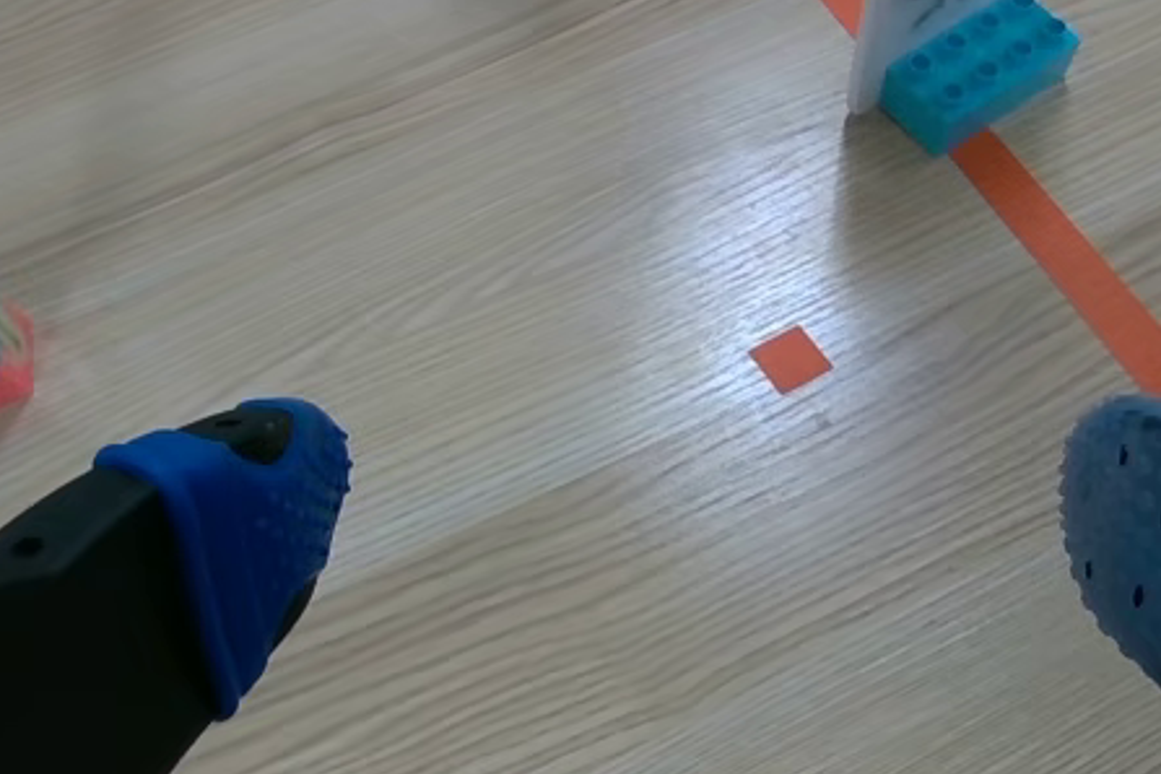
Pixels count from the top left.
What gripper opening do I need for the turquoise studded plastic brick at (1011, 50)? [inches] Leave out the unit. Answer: 1.4
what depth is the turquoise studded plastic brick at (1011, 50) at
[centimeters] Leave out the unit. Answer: 35.4
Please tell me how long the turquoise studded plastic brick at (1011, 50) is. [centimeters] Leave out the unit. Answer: 6.6
